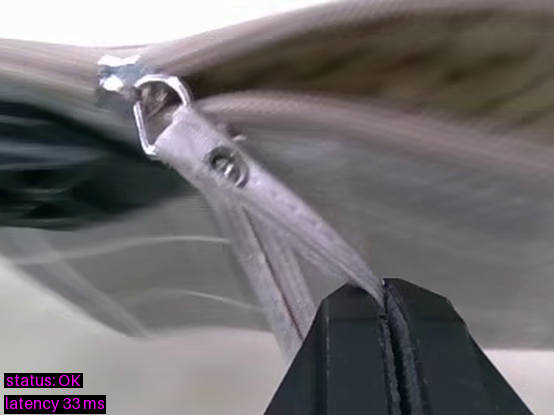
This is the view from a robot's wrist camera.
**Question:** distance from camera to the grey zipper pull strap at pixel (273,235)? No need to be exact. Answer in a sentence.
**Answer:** The grey zipper pull strap at pixel (273,235) is at a depth of 0.09m.

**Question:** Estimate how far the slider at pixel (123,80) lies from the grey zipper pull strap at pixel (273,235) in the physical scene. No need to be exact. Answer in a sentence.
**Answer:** The direct distance between the grey zipper pull strap at pixel (273,235) and the slider at pixel (123,80) works out to 0.03m.

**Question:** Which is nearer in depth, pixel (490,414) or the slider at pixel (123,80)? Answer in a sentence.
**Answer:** When pixel (490,414) and the slider at pixel (123,80) are compared by distance to the camera, the closer is pixel (490,414).

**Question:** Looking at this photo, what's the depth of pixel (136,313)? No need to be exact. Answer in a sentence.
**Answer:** The z-distance from the camera to pixel (136,313) is 0.16m.

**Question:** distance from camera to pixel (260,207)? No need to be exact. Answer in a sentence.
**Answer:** Pixel (260,207) has a depth from the camera of 0.09m.

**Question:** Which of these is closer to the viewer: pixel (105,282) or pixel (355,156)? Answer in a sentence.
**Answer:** Out of pixel (105,282) and pixel (355,156), closest to the camera is pixel (355,156).

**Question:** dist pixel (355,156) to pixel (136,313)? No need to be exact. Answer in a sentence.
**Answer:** A straight line from pixel (355,156) to pixel (136,313) would be 0.09m long.

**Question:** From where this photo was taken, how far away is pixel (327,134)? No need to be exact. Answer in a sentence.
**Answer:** The depth of pixel (327,134) is 0.09m.

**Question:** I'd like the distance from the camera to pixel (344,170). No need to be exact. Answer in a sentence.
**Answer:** The range from the camera to pixel (344,170) is 0.09m.

